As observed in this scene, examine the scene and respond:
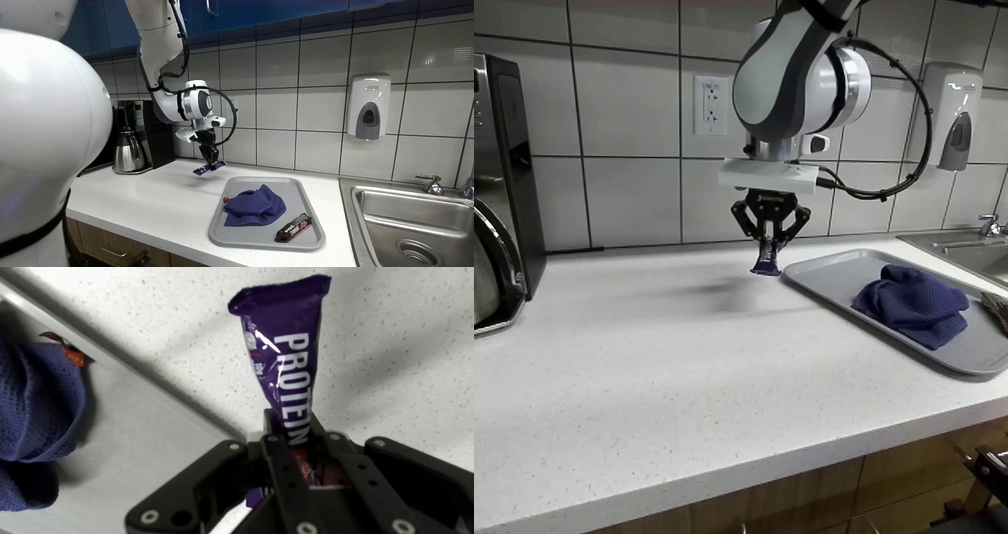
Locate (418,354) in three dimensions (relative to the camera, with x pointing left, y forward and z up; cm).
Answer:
(-15.1, 22.8, 3.6)

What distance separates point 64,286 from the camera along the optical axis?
20.1 cm

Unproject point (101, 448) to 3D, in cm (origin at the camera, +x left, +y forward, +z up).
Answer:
(13.6, 26.7, -5.1)

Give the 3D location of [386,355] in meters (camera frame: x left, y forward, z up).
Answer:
(-0.124, 0.228, 0.035)

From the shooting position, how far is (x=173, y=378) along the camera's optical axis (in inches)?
9.30

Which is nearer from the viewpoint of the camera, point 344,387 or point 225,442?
point 225,442

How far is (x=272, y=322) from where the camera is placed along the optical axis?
11.1 cm

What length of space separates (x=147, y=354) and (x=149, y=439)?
0.085 meters

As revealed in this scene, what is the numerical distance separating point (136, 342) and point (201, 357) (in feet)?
0.178

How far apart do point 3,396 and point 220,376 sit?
0.165 metres

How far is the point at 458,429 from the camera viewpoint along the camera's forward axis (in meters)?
0.264

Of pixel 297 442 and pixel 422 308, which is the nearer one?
pixel 297 442

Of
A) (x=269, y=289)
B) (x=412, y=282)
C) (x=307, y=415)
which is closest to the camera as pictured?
(x=269, y=289)

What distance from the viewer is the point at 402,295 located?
0.206 m

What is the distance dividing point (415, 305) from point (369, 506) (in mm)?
194

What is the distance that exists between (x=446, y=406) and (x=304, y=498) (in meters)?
0.244

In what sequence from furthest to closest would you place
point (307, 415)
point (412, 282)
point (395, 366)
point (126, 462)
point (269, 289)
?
1. point (126, 462)
2. point (395, 366)
3. point (412, 282)
4. point (307, 415)
5. point (269, 289)

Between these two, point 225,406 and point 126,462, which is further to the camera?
point 126,462

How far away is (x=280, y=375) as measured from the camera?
0.402 feet

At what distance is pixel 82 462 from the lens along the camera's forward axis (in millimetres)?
275

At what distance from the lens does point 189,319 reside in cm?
21.3

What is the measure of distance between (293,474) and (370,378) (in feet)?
0.588

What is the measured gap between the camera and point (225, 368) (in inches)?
9.16
